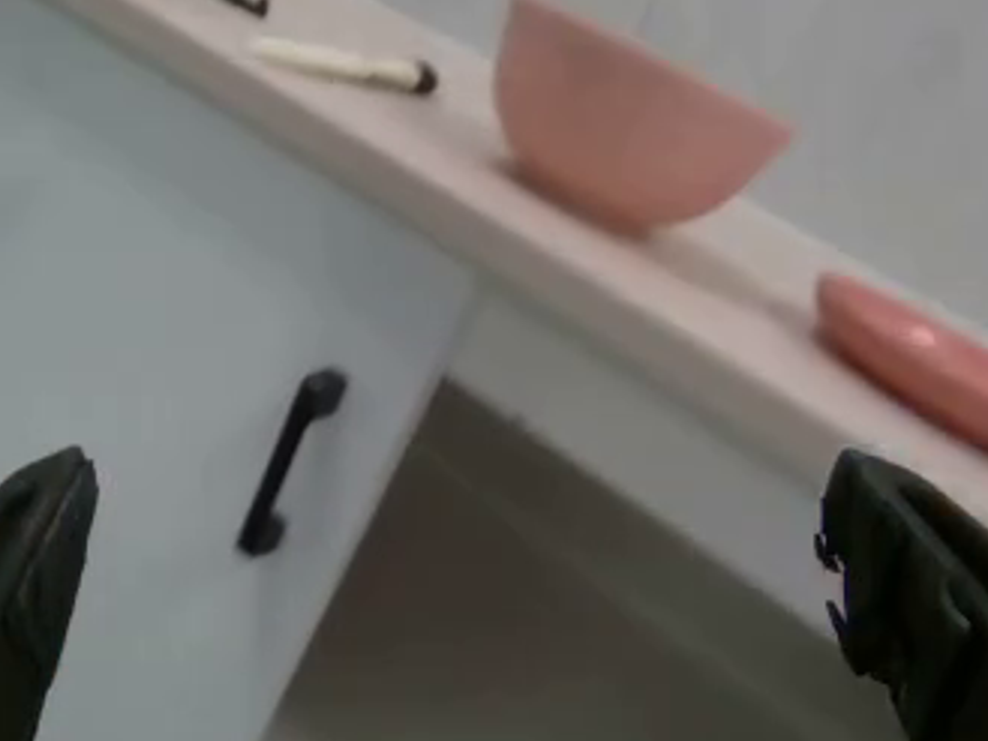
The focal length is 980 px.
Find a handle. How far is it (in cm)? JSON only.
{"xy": [322, 388], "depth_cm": 41.9}
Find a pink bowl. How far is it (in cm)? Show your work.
Location: (641, 145)
Endpoints: (496, 72), (735, 191)
Apparent span = sqrt((735 - 496)^2 + (191 - 72)^2) = 267 px
Physical span: about 11.7 cm
Distance from the camera = focal length * physical span / apparent span = 980 * 11.7 / 267 = 42.9 cm
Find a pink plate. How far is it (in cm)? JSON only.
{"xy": [956, 382], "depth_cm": 37.4}
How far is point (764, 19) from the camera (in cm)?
80.9
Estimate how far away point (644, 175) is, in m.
0.409
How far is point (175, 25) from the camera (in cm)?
41.1
